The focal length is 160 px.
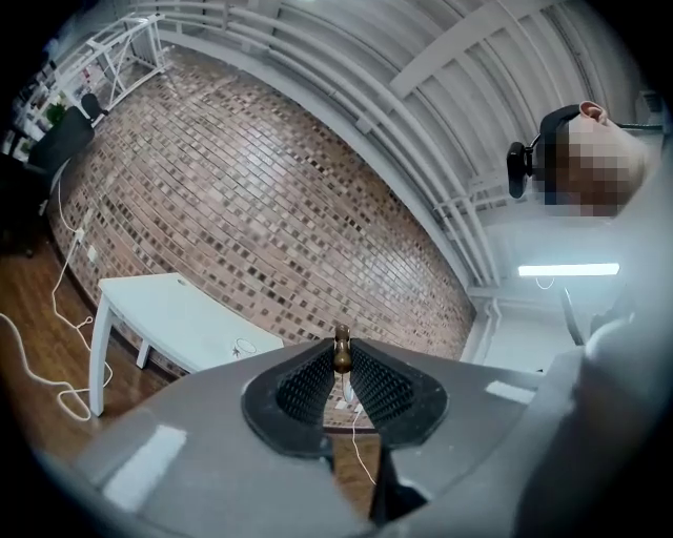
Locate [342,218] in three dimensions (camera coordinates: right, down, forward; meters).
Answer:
(0.033, -0.371, 1.202)

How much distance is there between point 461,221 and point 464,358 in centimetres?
257.1

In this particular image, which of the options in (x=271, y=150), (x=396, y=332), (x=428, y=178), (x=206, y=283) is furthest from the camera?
(x=396, y=332)

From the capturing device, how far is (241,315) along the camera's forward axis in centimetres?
89.0

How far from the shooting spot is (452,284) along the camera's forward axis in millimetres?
1984

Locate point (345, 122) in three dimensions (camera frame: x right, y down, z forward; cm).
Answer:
(7.1, -137.6, 121.1)

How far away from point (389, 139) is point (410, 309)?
1.68 m

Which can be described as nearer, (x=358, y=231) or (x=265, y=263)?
(x=265, y=263)

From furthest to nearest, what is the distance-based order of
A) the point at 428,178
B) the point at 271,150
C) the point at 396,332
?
1. the point at 396,332
2. the point at 428,178
3. the point at 271,150

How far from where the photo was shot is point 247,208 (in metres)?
0.91

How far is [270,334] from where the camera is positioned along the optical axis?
0.95 meters

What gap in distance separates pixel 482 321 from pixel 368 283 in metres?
2.92

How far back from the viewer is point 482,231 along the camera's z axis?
4.485 ft

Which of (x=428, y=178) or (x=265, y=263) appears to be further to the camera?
(x=428, y=178)

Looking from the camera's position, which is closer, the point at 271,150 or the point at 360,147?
the point at 271,150

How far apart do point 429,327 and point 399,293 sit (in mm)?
767

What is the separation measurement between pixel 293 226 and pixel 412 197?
133.7 centimetres

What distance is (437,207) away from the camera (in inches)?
57.00

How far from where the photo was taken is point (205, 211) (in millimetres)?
787

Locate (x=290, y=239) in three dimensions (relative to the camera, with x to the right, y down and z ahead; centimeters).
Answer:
(-31.7, -17.9, 103.1)

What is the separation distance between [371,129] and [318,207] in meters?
1.07

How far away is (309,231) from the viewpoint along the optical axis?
1.09 metres

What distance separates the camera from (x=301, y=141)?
1.04m
